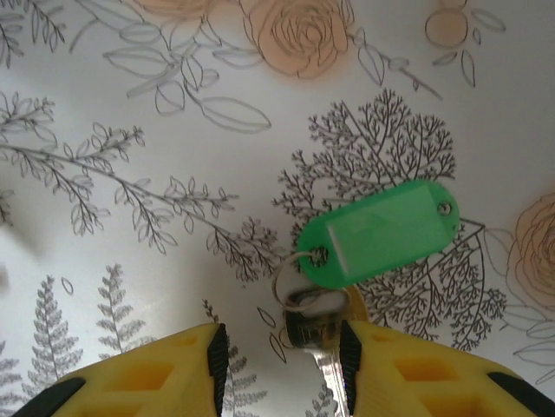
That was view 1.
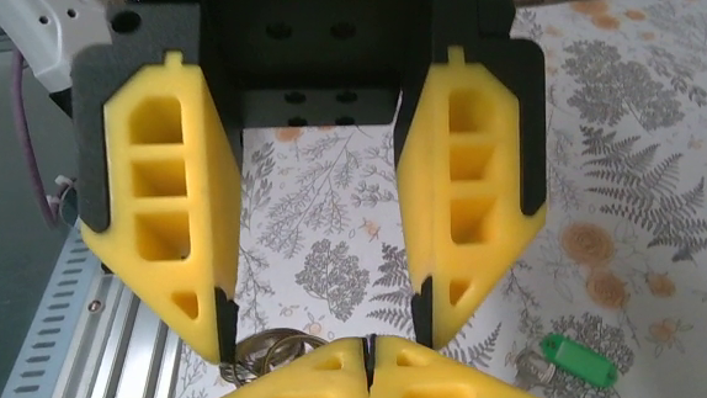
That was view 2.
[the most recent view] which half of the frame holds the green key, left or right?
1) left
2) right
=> 2
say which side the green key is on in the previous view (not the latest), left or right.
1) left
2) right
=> 2
